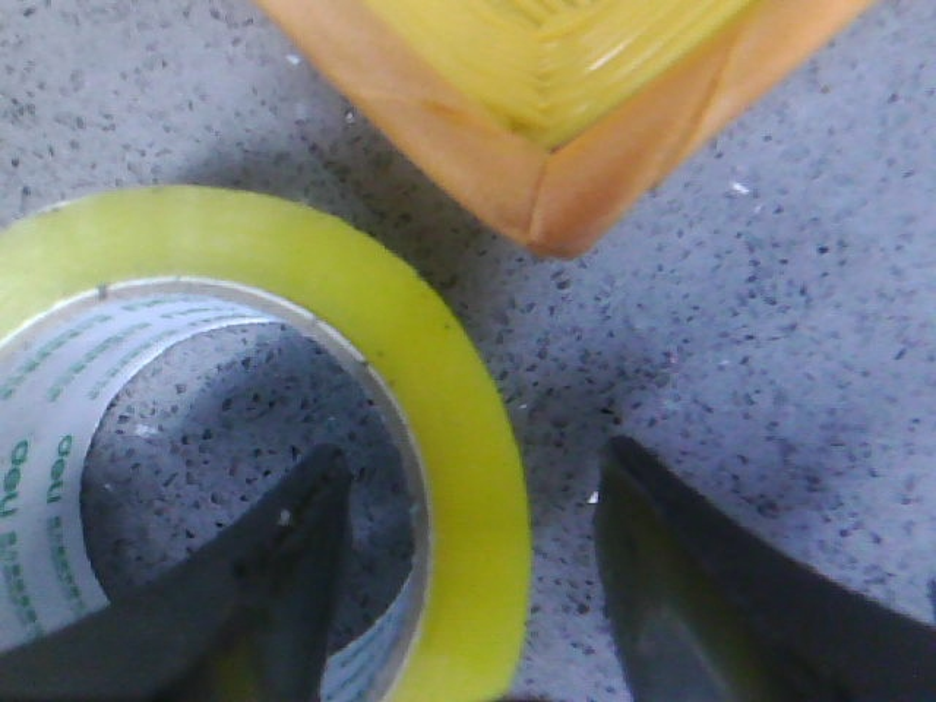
1. distance camera the tape at 114,277
Roughly is fine.
112 millimeters.
2. Check whether the end effector's approach axis comes within 33 millimeters of the tape at 114,277.
No.
